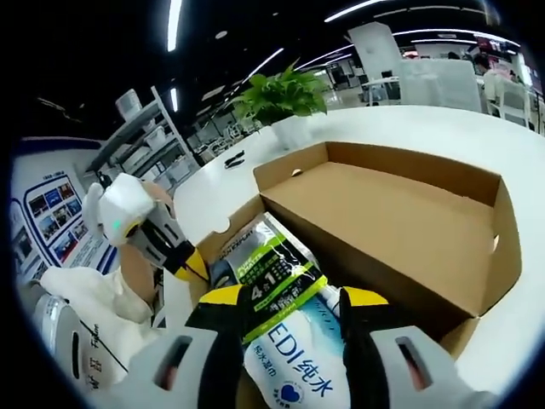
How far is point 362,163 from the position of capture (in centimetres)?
26.3

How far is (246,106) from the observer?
0.593 meters

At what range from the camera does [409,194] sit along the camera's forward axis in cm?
16.8

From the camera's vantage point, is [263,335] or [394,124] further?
[394,124]

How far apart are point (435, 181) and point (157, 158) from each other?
2790 mm

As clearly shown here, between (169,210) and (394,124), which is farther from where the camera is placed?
(394,124)

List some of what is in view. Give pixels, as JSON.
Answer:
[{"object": "white pouch", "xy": [294, 362]}]

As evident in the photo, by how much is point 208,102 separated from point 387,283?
5.700 meters

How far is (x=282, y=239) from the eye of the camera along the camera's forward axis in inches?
8.02

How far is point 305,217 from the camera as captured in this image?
18.0 cm

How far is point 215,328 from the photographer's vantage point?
0.063 metres

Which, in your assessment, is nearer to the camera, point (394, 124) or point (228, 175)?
point (394, 124)

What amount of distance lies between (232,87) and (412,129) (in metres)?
5.424

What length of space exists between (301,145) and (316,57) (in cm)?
521.0

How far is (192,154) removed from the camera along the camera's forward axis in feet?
6.276

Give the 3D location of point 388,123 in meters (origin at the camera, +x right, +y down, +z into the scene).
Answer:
(0.366, -0.306, 0.518)

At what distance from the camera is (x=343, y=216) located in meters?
0.167

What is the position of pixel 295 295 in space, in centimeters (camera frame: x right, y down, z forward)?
(0.8, 7.5, 14.2)
